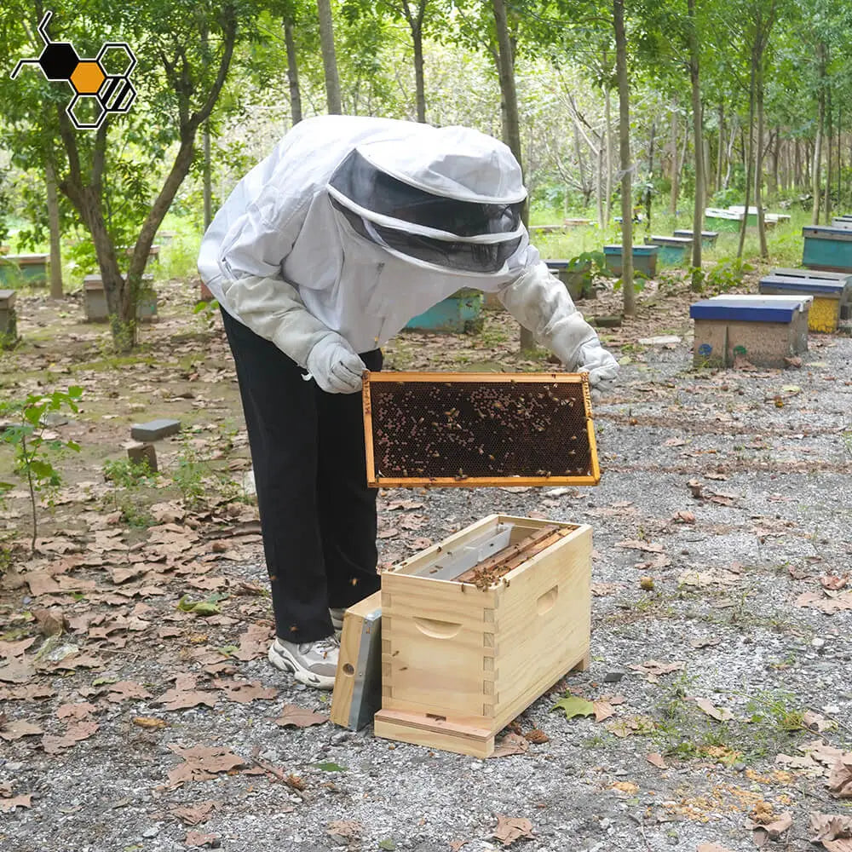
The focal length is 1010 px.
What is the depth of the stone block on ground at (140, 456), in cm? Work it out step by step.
Edge pixels: (127, 457), (157, 457)
True span: about 16.0 cm
Span in the image = 157 - 127 = 30 px
Distance = focal length * true span / span in the image = 1010 * 16.0 / 30 = 538.7 cm
